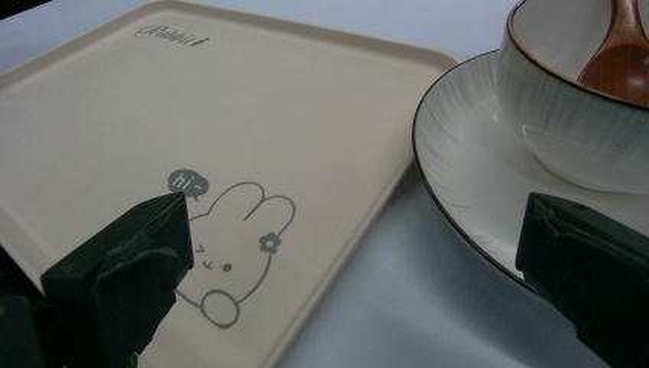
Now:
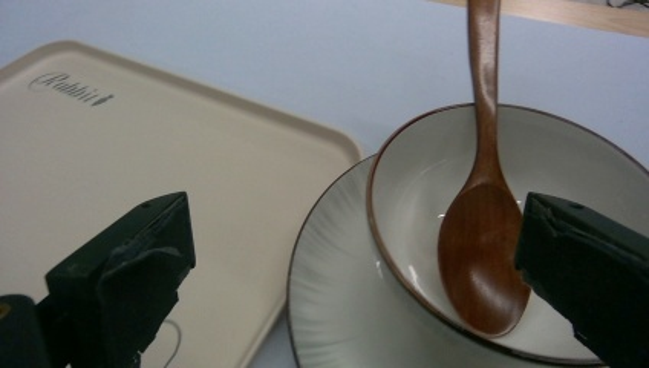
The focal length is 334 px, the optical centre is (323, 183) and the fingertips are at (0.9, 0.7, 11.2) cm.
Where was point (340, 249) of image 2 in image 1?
[451, 137]
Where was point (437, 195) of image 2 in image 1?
[568, 64]
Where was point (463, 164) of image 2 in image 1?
[594, 30]
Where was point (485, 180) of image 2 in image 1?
[625, 40]
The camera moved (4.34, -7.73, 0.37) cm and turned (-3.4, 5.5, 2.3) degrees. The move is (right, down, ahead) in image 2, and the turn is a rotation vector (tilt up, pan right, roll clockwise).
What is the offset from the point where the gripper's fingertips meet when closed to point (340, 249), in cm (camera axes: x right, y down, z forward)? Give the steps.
Match in image 1: (451, 137)
Lens distortion: small
Corrected for the turn = (451, 137) rotated by (3.4, -5.5, -2.3) degrees = (414, 114)
Disparity in y = 114 - 249 = -135 px
Pixels from centre = 114 - 183 = -69 px
Depth = (focal length * move down - pixels from centre * move ahead) / disparity = (334 * (-7.73) - (-69) * 0.37) / (-135) = (-2581.82 - (-25.53)) / (-135) = -2556.29 / (-135) = 18.9 cm
Right of the camera = (x - centre x) * depth / focal length = (340 - 323) * 18.9 / 334 = 1.0 cm
Down from the camera = (y - centre y) * depth / focal length = (249 - 183) * 18.9 / 334 = 3.7 cm
Offset = (right, down, depth) - fingertips = (1.0, 3.7, 18.9) - (0.9, 0.7, 11.2) = (0.1, 3.0, 7.7) cm
Would the fingertips close on that exact spot? no
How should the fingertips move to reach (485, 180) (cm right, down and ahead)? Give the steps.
Match in image 1: (625, 40)
Lens distortion: small
Corrected for the turn = (625, 40) rotated by (3.4, -5.5, -2.3) degrees = (572, 17)
Disparity in y = 17 - 180 = -163 px
Pixels from centre = 17 - 183 = -166 px
Depth = (focal length * move down - pixels from centre * move ahead) / disparity = (334 * (-7.73) - (-166) * 0.37) / (-163) = (-2581.82 - (-61.42)) / (-163) = -2520.4 / (-163) = 15.5 cm
Right of the camera = (x - centre x) * depth / focal length = (485 - 323) * 15.5 / 334 = 7.5 cm
Down from the camera = (y - centre y) * depth / focal length = (180 - 183) * 15.5 / 334 = -0.1 cm
Offset = (right, down, depth) - fingertips = (7.5, -0.1, 15.5) - (0.9, 0.7, 11.2) = (6.6, -0.8, 4.3) cm
Would the fingertips close on that exact spot? no
